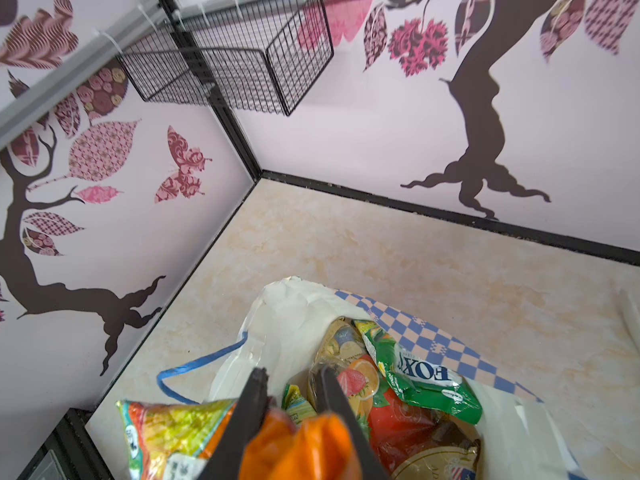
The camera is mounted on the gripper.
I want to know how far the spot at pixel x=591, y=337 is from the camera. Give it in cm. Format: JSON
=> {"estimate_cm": 44.0}
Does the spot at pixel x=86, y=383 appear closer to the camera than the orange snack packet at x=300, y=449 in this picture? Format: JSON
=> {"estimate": false}
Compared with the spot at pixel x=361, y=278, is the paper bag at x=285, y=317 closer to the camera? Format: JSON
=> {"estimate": true}
